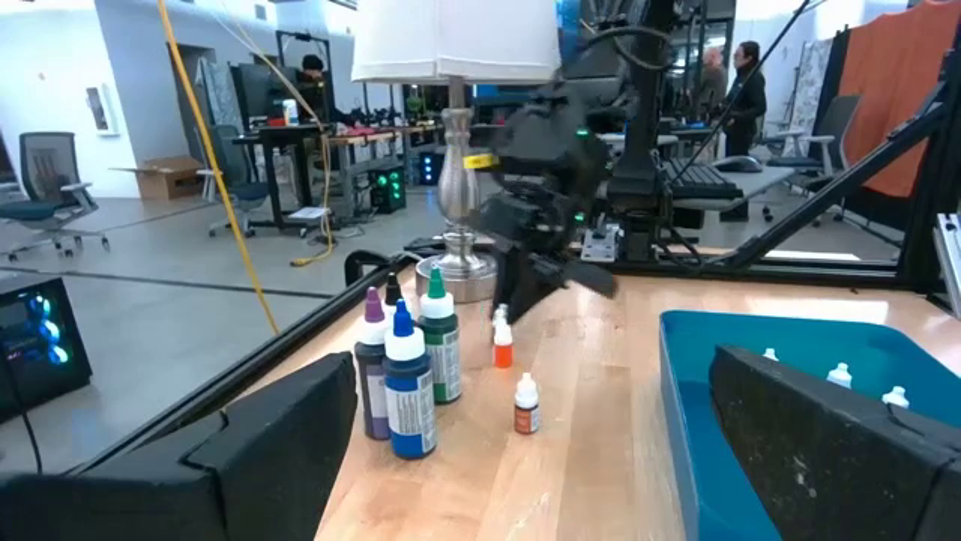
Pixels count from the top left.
gripper-frame offset to the lamp?
1. 1.6 inches to the right / 4.2 inches up / 16.7 inches forward 2. 1.6 inches to the left / 4.2 inches up / 16.7 inches forward 3. 1.6 inches to the right / 4.2 inches down / 16.7 inches forward 4. 1.6 inches to the left / 4.2 inches down / 16.7 inches forward
-> 2
Tell me the gap between the fingertips and the teal tray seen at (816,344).
1. 9.3 inches 2. 15.4 inches 3. 25.4 inches 4. 5.7 inches
-> 2
Give the along-axis distance from the fingertip plane to the small bottle seen at (526,397).
1. 9.0 inches 2. 4.2 inches 3. 6.2 inches 4. 13.2 inches
-> 1
